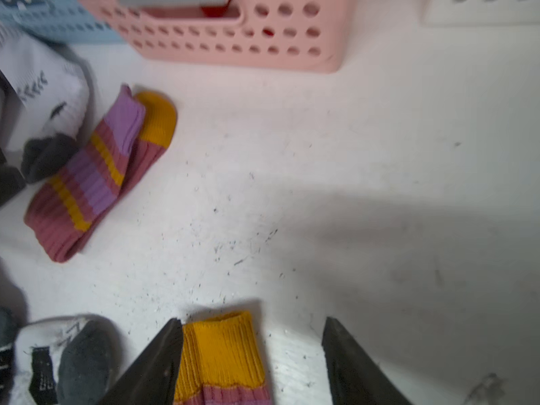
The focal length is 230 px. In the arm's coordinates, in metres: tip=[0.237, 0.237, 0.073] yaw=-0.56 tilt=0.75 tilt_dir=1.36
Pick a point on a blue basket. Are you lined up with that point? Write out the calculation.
Blue basket: pixel (59, 21)
Going straight down, the gripper lands at: (280, 303)
Gap right in the picture ≈ -0.219 m
Gap up in the picture ≈ 0.250 m
Picture right, in the arm's axes = (cos(yaw), sin(yaw)) = (cos(-0.56), sin(-0.56)) = (0.847, -0.531)
Picture up, in the arm's axes = (-sin(yaw), cos(yaw)) = (0.531, 0.847)
Move = gap right * picture right + gap up * picture up = -0.219 * (0.847, -0.531) + 0.250 * (0.531, 0.847) = (-0.053, 0.328) m
Goal = tip + move = (0.237, 0.237) + (-0.053, 0.328) = (0.184, 0.565) m
Distance to move = sqrt((-0.053)^2 + 0.328^2) = 0.332 m
Lined up (within 0.02 m)? 0.332 >= 0.02, so no
